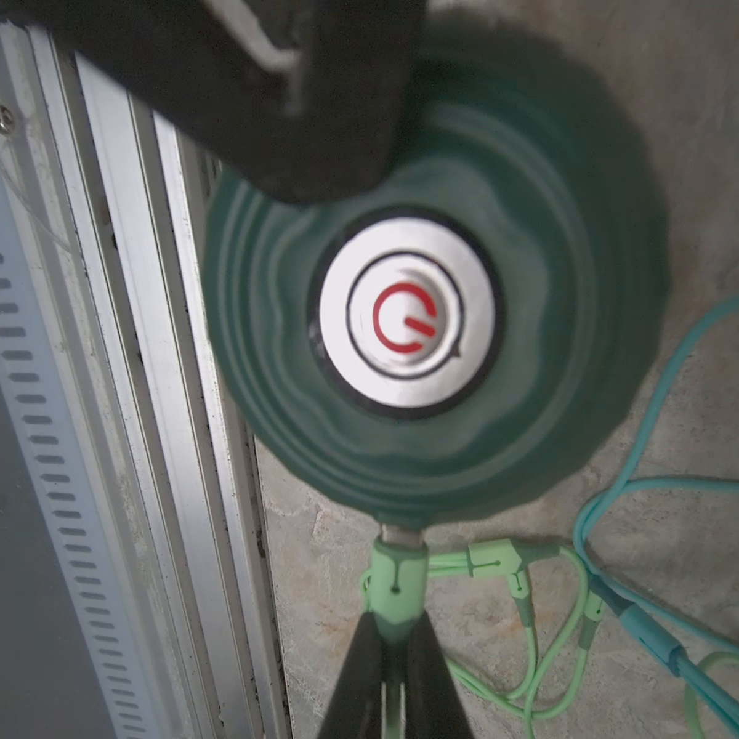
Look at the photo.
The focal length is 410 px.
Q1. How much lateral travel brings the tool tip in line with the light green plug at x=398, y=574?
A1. Right 0.1 centimeters.

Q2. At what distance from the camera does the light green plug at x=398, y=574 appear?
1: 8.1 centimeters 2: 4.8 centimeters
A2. 1

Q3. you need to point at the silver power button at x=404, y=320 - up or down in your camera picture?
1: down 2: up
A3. 2

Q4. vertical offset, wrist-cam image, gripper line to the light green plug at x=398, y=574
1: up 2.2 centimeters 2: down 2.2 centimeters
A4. 1

